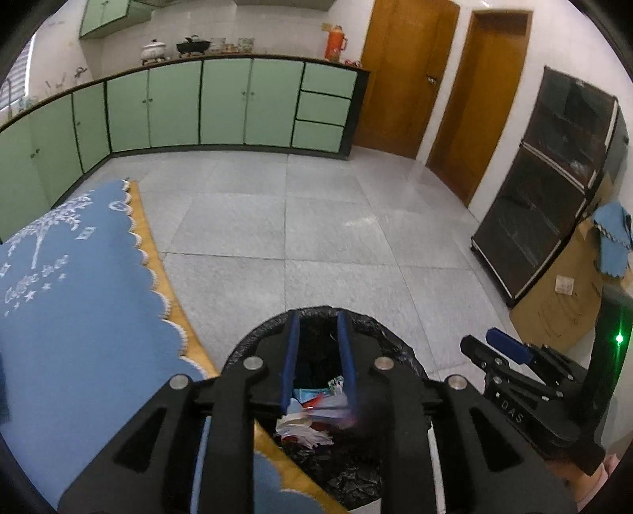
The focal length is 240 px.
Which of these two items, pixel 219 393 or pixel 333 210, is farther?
pixel 333 210

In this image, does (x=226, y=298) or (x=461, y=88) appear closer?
(x=226, y=298)

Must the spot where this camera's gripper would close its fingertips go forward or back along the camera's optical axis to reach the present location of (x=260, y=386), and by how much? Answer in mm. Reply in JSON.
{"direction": "back", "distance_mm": 60}

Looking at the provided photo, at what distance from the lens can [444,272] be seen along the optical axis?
1072 millimetres

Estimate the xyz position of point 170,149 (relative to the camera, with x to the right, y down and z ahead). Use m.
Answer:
(-1.220, -0.903, 1.574)

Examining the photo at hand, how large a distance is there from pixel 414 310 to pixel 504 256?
663mm

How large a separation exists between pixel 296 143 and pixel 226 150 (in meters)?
0.55

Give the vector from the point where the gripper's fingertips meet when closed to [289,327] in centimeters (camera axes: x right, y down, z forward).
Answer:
(-1.3, -0.4, -2.5)

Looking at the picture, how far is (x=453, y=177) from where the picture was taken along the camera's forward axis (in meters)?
2.12

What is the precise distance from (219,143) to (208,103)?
348mm

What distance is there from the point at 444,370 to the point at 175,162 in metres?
1.98

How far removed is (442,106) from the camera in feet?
6.18

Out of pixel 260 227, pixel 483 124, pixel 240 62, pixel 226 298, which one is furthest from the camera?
pixel 483 124

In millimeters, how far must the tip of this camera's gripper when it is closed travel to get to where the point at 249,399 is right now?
70

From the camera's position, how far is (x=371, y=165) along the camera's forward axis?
6.290ft

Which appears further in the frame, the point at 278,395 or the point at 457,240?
the point at 457,240

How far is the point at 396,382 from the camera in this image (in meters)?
0.07

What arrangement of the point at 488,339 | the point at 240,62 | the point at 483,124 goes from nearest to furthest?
the point at 488,339 < the point at 240,62 < the point at 483,124

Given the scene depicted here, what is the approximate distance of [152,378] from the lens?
117 millimetres

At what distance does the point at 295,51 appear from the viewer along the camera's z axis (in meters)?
1.57

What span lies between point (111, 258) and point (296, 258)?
0.80 m

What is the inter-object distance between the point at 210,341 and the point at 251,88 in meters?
1.63

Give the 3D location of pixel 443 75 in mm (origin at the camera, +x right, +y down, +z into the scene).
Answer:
(1288, -1908, 1717)

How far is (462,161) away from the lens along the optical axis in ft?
6.43

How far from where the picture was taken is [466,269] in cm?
113.0

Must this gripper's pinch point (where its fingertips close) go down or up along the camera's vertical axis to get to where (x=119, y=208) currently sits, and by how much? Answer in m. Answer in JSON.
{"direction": "up", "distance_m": 0.100}

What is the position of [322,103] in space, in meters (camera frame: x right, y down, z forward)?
(0.025, -1.134, 1.503)
